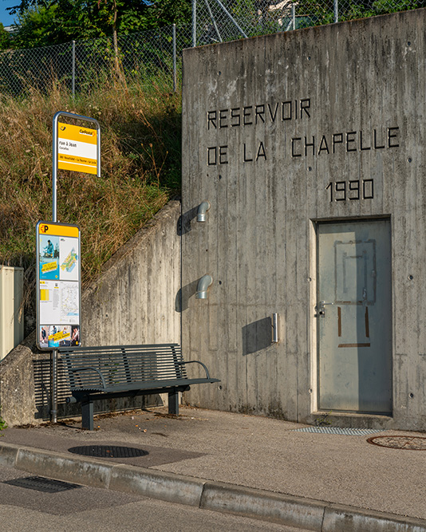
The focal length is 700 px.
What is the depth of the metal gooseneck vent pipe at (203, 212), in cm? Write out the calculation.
Edges: (206, 200), (199, 222)
Real size ≈ 33.3 cm
Size in pixels = sqrt((206 - 199)^2 + (222 - 200)^2) = 23 px
Distance from the camera = focal length * real size / size in pixels = 700 * 33.3 / 23 = 1013.5 cm
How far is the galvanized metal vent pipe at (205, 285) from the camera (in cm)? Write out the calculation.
Edges: (208, 274), (198, 299)
Real size ≈ 38.2 cm
Size in pixels = sqrt((208 - 198)^2 + (299 - 274)^2) = 27 px
Distance from the camera = focal length * real size / size in pixels = 700 * 38.2 / 27 = 990.4 cm
